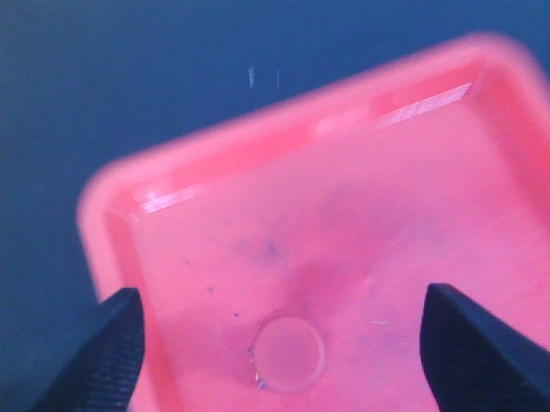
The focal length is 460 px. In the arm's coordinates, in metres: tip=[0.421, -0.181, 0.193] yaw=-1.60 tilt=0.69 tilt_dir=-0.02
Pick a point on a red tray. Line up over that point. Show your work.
Red tray: pixel (282, 236)
Spot straight below the gripper: (283, 333)
Gap right in the image ~ 0.000 m
Gap up in the image ~ 0.069 m
Image right, in the arm's axes = (cos(yaw), sin(yaw)) = (cos(-1.60), sin(-1.60)) = (-0.029, -1.000)
Image up, in the arm's axes = (-sin(yaw), cos(yaw)) = (1.000, -0.029)
Move = gap right * image right + gap up * image up = 0.000 * (-0.029, -1.000) + 0.069 * (1.000, -0.029) = (0.069, -0.002) m
New position = tip + move = (0.421, -0.181) + (0.069, -0.002) = (0.490, -0.183) m
Distance to move = sqrt(0.069**2 + (-0.002)**2) = 0.069 m
Already lined up (within 0.02 m)? 0.069 >= 0.02, so no
